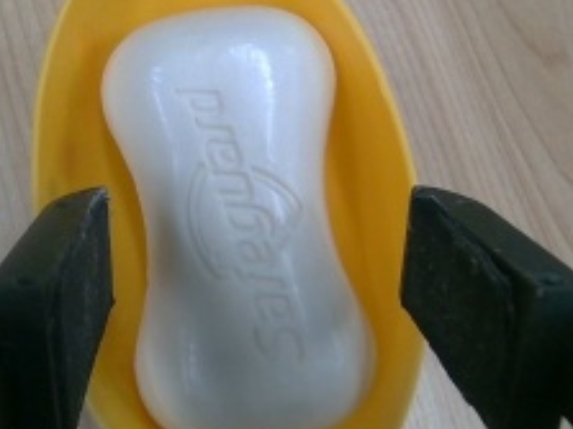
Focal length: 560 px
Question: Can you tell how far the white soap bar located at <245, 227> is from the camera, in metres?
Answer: roughly 0.11 metres

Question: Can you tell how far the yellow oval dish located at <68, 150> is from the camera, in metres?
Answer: roughly 0.11 metres

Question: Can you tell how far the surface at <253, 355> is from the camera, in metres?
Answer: roughly 0.11 metres

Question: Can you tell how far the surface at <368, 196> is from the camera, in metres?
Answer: roughly 0.13 metres

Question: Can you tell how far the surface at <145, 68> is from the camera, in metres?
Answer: roughly 0.11 metres

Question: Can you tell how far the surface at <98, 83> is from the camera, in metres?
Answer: roughly 0.12 metres

